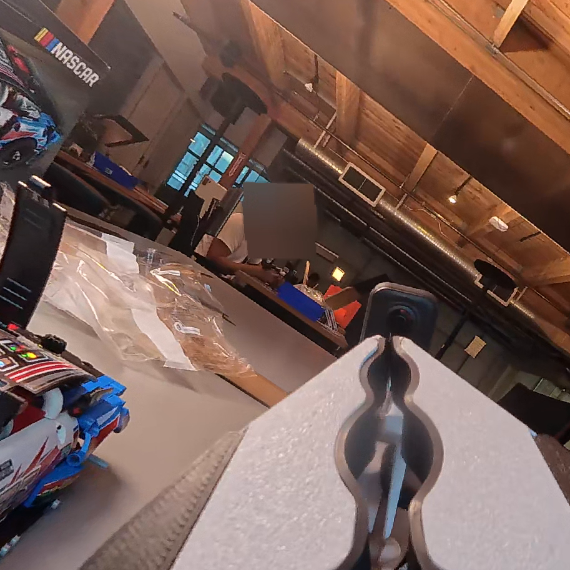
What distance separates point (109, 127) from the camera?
3.673 meters

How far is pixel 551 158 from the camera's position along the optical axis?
3.859 meters

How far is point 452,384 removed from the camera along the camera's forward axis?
103mm

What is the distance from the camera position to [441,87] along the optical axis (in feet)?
13.329

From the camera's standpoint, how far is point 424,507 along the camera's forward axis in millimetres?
71

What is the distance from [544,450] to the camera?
8.0 cm

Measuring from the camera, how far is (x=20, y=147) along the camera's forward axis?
0.720 m
